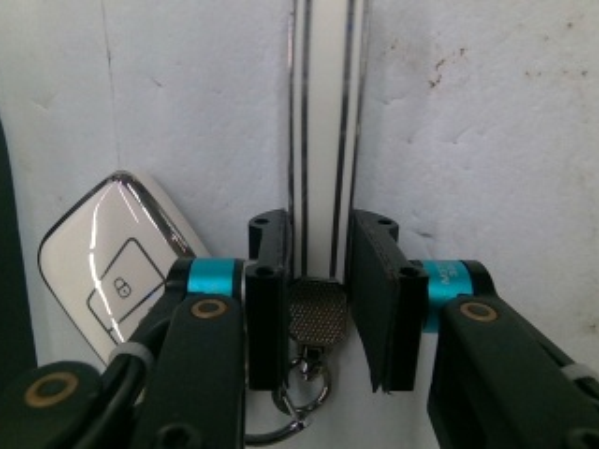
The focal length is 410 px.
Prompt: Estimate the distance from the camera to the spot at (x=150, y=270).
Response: approx. 101 mm

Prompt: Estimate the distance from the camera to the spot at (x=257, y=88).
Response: approx. 109 mm

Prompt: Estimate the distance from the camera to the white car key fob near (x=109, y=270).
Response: approx. 102 mm

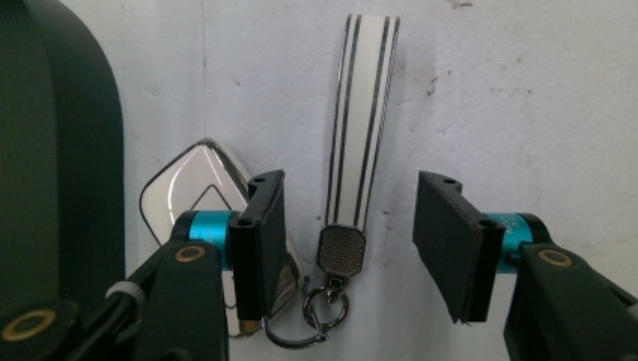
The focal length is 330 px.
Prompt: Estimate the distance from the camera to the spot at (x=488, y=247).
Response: approx. 67 mm

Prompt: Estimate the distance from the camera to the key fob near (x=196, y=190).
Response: approx. 115 mm

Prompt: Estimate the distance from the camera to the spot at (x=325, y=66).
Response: approx. 126 mm

